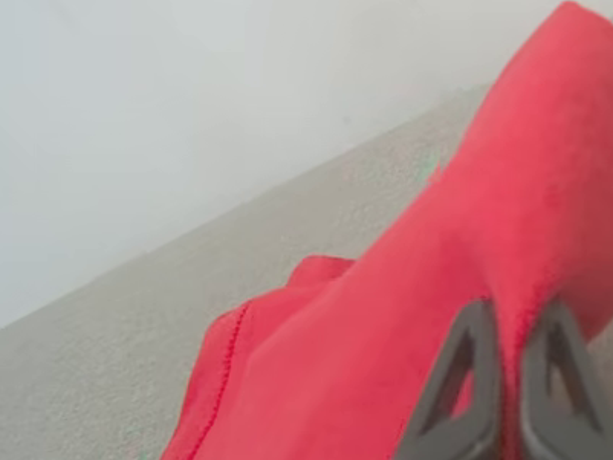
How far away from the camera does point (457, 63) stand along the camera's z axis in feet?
1.91

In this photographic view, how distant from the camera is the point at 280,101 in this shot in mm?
655

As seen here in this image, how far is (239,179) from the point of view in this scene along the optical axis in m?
0.73

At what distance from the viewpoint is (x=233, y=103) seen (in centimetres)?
67.0

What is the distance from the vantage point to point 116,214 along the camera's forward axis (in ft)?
2.63

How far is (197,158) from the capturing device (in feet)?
2.38

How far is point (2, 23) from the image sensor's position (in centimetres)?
67.2

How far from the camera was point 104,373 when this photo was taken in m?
0.38

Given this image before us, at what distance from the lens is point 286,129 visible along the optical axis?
676mm
